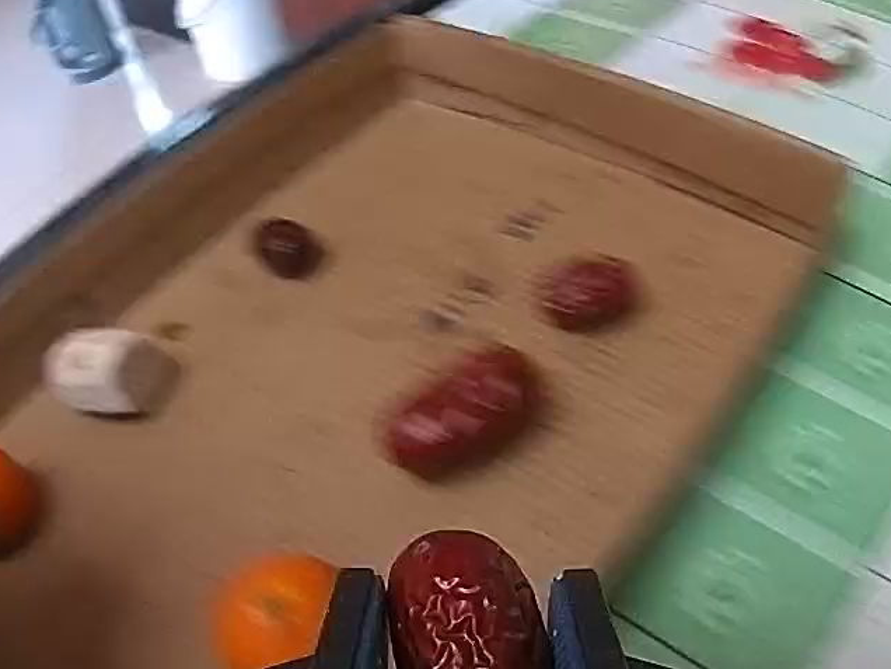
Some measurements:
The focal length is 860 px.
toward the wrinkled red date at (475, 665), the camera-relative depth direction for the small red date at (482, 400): closer
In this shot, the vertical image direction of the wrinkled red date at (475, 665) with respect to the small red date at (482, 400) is down.
